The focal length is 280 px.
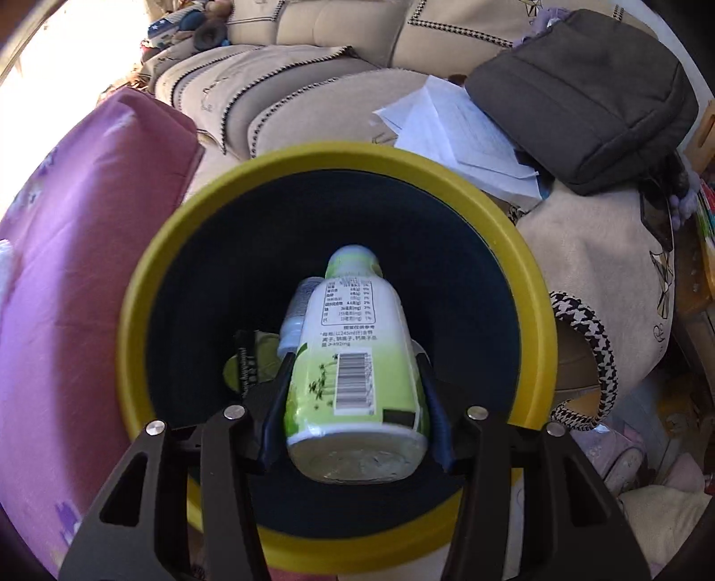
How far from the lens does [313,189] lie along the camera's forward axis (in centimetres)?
17.0

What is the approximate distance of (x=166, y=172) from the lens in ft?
0.686

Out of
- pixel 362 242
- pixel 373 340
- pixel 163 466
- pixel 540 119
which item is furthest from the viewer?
pixel 540 119

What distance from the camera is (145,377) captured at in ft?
0.375

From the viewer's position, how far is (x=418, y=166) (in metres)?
0.142

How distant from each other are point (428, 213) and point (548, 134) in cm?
28.1

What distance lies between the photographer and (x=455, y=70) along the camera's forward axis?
0.554 meters

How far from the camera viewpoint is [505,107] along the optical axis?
0.300 m

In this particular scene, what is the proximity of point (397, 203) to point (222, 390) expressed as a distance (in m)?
0.188

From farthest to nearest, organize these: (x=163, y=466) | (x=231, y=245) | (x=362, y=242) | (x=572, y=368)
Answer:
(x=572, y=368), (x=362, y=242), (x=231, y=245), (x=163, y=466)

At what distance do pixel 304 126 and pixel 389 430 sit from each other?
22.32 inches

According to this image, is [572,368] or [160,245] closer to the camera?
[160,245]

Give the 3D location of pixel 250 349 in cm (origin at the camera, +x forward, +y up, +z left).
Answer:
(21.4, -4.7, 8.7)

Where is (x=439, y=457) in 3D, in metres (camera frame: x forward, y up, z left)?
(0.068, -0.049, -0.025)

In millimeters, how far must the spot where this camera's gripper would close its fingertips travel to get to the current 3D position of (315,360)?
40

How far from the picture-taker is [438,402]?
0.263 ft

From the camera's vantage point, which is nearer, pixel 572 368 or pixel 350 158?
pixel 350 158

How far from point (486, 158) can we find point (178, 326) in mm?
389

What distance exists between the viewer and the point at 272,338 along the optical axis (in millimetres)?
229

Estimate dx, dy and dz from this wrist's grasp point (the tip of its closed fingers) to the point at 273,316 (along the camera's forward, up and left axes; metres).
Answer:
(0.109, 0.015, 0.074)

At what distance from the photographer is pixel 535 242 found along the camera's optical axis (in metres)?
0.262

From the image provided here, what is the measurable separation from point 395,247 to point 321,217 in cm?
5.6

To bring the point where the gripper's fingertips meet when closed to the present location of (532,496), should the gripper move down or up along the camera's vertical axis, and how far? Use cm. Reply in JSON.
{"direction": "down", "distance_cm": 2.1}

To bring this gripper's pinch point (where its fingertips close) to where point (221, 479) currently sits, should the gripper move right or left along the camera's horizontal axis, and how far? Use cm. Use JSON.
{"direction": "left", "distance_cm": 3.2}

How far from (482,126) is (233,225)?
396 mm

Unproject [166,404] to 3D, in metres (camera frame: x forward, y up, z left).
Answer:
(0.123, -0.065, 0.110)

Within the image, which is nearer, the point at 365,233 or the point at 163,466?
the point at 163,466
